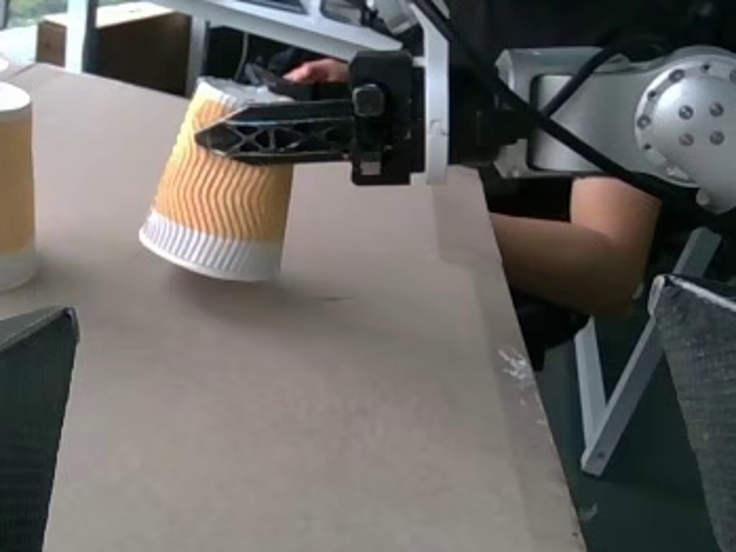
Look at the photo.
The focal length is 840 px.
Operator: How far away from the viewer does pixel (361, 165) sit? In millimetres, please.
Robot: 386 millimetres
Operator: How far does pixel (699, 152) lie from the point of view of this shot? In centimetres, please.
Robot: 38.2 centimetres
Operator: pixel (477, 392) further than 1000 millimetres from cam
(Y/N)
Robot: N
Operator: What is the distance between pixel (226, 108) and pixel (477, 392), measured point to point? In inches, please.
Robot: 7.1 inches
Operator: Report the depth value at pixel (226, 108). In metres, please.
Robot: 0.397 metres
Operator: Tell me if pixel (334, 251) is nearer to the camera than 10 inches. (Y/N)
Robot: N
